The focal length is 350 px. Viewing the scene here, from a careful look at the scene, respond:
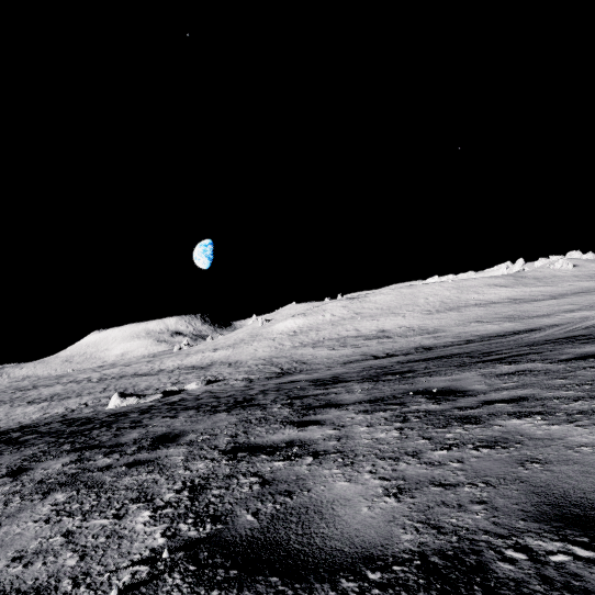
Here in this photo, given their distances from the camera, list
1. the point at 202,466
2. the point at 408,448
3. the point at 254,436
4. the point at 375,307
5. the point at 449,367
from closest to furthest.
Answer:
the point at 408,448
the point at 202,466
the point at 254,436
the point at 449,367
the point at 375,307

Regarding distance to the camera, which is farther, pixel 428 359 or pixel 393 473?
pixel 428 359

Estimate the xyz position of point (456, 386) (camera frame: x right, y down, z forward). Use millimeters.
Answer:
(2324, 1317, 5105)

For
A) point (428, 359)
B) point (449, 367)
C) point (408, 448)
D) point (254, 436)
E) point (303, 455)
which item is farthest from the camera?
point (428, 359)

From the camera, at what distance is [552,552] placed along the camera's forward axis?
126 cm

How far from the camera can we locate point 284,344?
206 ft

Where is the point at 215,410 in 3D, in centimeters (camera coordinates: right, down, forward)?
(-194, 270, 856)

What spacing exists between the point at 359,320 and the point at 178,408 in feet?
191

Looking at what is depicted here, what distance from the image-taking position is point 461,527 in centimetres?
154

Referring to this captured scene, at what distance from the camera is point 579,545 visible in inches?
50.1

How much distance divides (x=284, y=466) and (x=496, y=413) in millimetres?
2009

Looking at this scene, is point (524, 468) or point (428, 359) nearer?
point (524, 468)

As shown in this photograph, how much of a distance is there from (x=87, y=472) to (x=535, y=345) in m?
9.20

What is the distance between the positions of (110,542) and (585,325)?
14029mm

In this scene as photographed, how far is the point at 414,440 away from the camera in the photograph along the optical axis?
9.58ft

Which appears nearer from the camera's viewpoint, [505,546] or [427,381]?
[505,546]

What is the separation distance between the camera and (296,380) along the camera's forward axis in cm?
1619

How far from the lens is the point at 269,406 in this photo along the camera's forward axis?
706cm

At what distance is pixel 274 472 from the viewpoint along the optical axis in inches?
111

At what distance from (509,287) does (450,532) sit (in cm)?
7945

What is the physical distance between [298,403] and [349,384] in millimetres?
2187

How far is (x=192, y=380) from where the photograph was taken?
133 feet

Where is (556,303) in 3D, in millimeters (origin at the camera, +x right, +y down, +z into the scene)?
(34268, 902, 45460)
